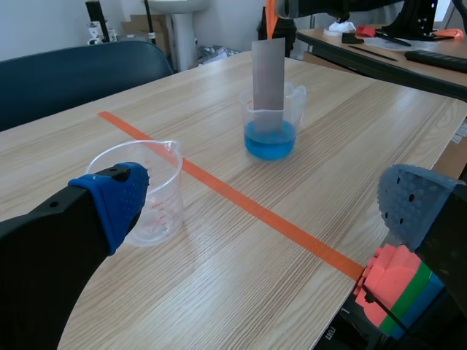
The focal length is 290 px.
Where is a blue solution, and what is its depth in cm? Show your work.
Location: (270, 146)
Endpoints: (244, 140), (295, 140)
Size in pixels = 295 - 244 = 51 px
Physical size: about 7.3 cm
Depth = focal length * physical size / size in pixels = 290 * 7.3 / 51 = 41.5 cm
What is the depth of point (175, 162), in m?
0.297
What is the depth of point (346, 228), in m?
0.325
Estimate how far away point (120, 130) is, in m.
0.505
